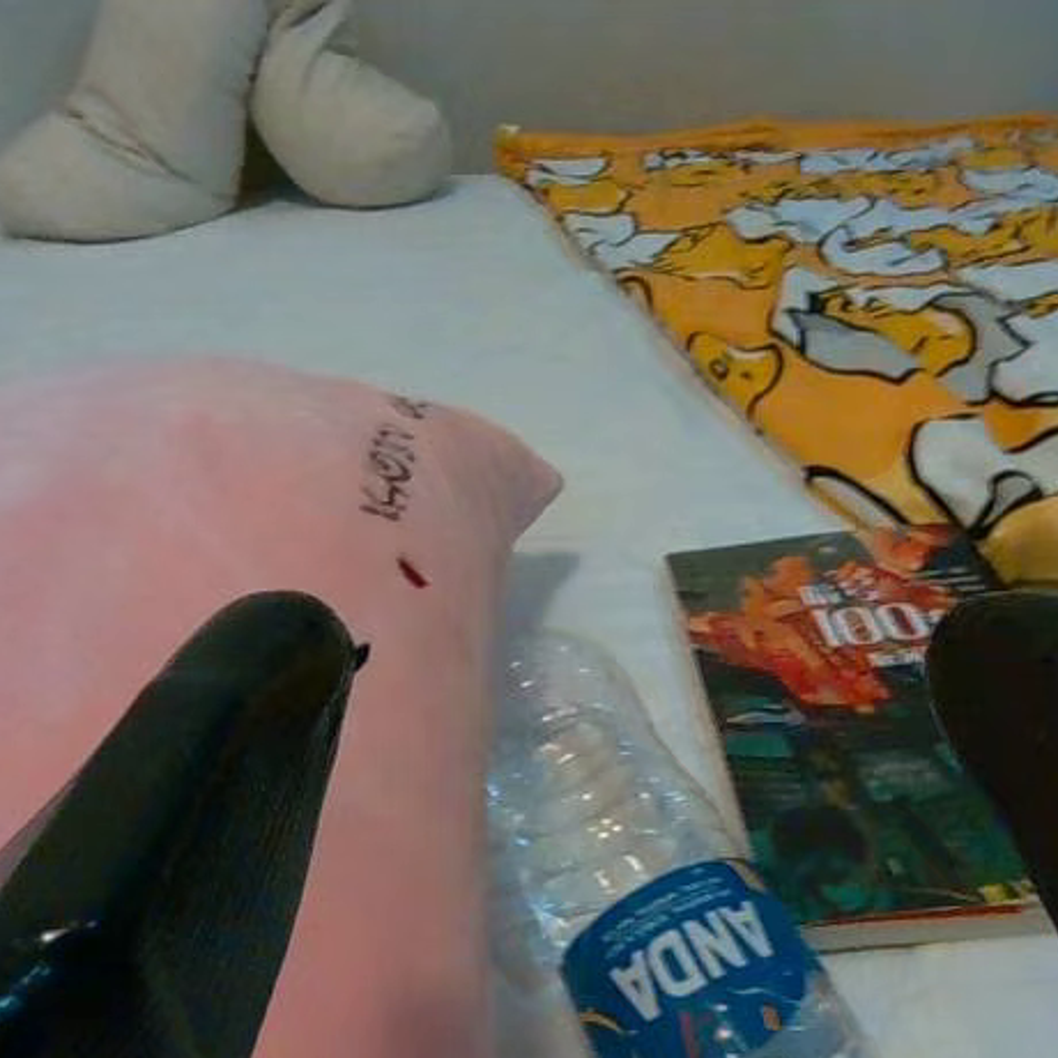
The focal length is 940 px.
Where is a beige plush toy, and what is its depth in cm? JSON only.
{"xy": [136, 155], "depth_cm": 93.4}
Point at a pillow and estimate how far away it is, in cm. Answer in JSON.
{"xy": [44, 530], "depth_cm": 20.3}
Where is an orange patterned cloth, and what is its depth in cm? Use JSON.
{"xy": [976, 320], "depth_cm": 63.9}
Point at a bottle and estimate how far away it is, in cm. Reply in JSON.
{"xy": [700, 990], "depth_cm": 21.8}
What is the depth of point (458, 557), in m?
0.269
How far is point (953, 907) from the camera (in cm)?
27.0
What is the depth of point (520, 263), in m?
0.833
